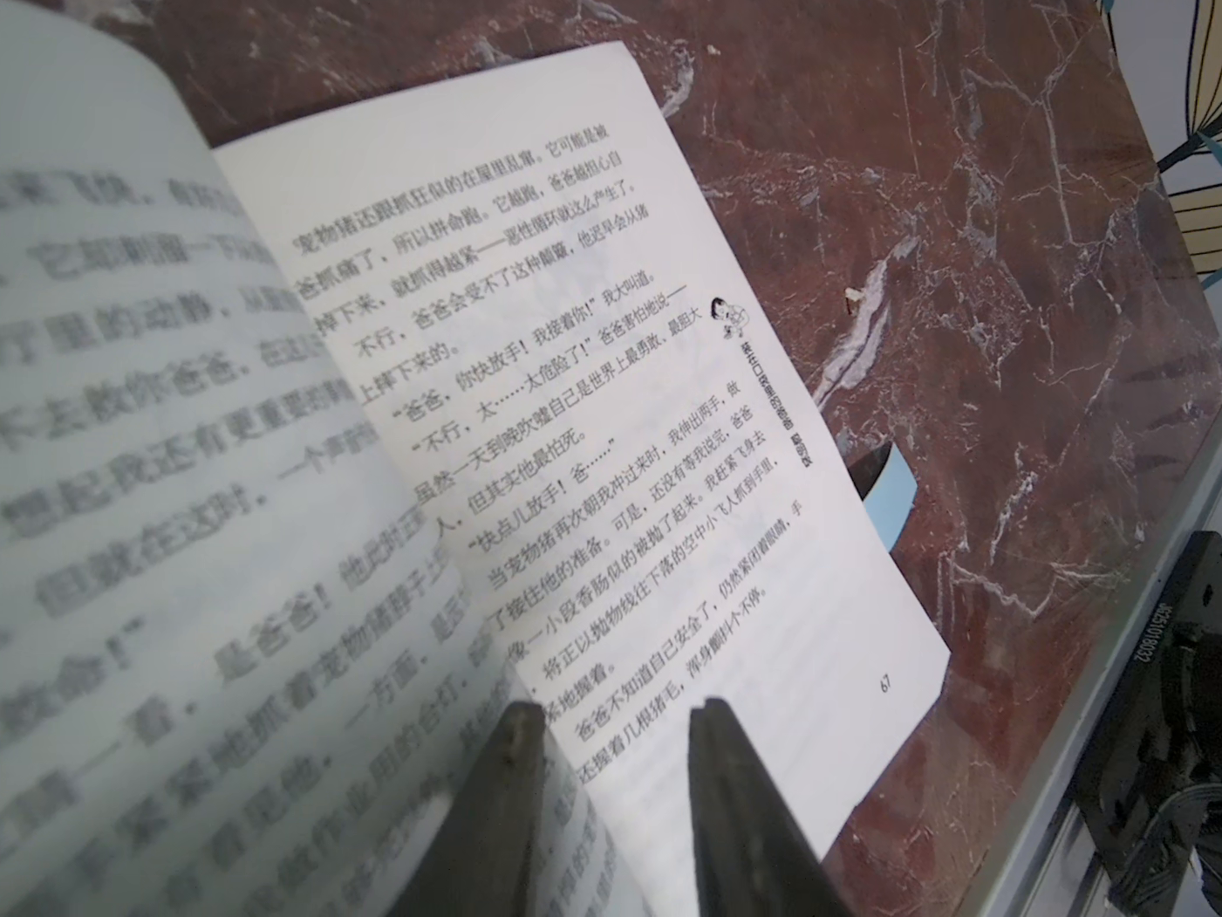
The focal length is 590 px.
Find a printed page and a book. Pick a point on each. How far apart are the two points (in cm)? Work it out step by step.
Printed page: at (484, 221), depth ≈ 14.8 cm
Book: at (408, 333), depth ≈ 13.2 cm
Difference across the image ≈ 3.1 cm
Depth difference = 14.8 - 13.2 = 1.6 cm
Straight-line distance = sqrt(difference across the image^2 + depth difference^2) = sqrt(3.1^2 + 1.6^2) = 3.5 cm
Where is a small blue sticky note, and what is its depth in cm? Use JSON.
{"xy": [890, 496], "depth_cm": 22.1}
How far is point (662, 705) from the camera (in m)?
0.151
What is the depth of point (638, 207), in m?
0.177
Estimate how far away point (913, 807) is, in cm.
20.5
